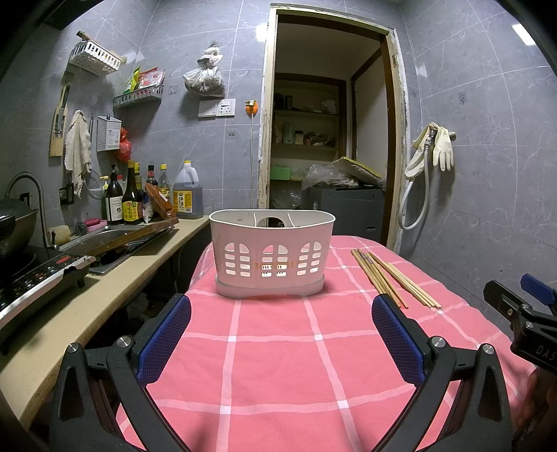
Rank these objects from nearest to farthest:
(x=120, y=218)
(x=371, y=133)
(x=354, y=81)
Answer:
(x=120, y=218), (x=371, y=133), (x=354, y=81)

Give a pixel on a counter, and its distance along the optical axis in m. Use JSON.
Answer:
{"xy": [104, 289], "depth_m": 0.285}

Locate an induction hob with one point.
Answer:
(38, 278)

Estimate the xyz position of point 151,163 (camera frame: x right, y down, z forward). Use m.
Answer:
(-0.626, -0.348, 0.869)

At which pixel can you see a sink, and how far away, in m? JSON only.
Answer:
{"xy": [104, 236], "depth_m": 0.592}

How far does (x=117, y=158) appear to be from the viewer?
77.8 centimetres

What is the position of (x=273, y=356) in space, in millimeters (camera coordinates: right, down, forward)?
(-7, 136, 212)

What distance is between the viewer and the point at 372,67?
1.290 m

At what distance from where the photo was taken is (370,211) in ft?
4.609

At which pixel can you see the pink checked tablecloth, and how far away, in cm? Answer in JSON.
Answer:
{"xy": [274, 365], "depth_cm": 19.7}

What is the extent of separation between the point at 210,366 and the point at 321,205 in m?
1.244

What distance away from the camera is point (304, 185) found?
1559 mm

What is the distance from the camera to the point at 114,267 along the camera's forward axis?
36.6 centimetres

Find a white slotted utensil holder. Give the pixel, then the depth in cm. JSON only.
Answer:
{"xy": [271, 257], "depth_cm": 30.7}

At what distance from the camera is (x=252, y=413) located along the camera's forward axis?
13.5 centimetres

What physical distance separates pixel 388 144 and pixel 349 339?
3.789 ft

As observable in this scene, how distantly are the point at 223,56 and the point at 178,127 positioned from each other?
0.428 metres

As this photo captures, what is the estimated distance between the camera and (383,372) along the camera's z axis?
0.579 ft

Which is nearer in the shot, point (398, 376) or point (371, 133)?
point (398, 376)

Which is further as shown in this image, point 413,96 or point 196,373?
point 413,96

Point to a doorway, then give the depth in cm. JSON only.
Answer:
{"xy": [327, 139], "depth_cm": 212.2}

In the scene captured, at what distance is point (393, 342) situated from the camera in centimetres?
7.9

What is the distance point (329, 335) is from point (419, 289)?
226 mm
